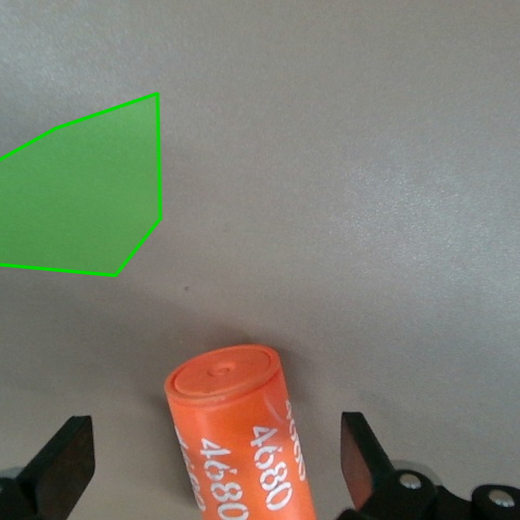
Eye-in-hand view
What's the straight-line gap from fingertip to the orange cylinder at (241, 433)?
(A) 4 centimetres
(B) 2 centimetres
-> B
